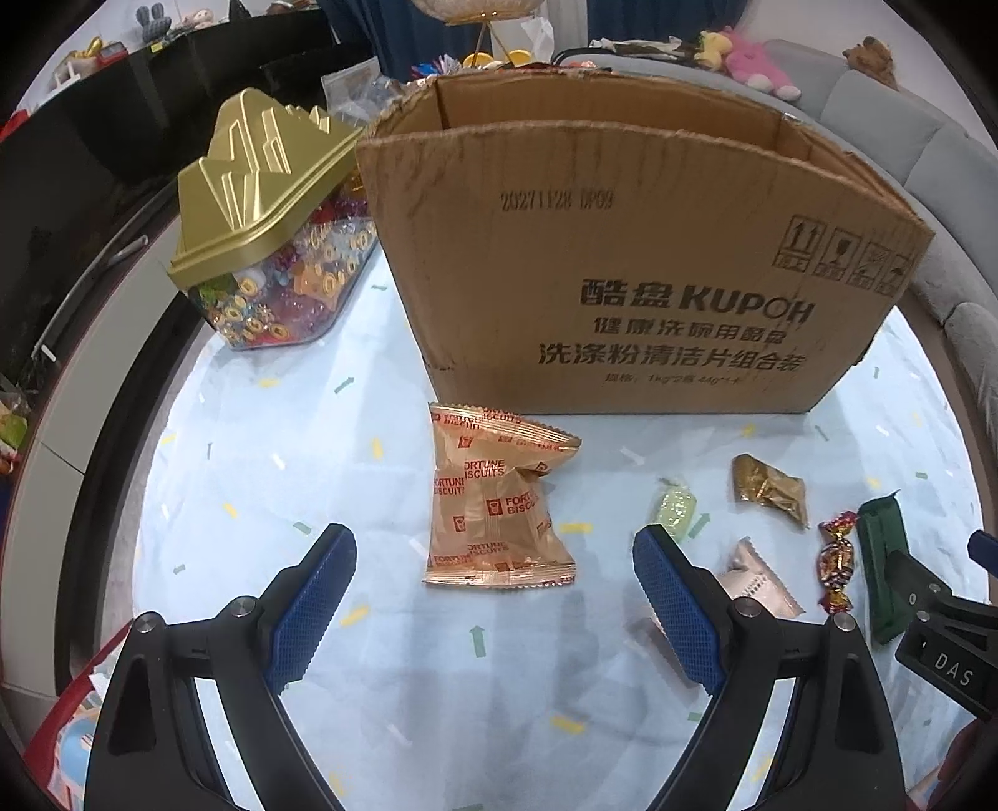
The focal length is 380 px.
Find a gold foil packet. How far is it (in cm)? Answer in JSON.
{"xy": [760, 483], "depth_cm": 16.0}
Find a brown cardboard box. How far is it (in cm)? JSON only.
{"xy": [594, 243], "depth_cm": 10.9}
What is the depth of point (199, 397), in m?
0.249
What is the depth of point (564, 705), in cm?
13.3
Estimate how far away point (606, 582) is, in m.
0.160
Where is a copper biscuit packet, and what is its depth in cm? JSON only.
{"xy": [493, 536], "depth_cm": 15.1}
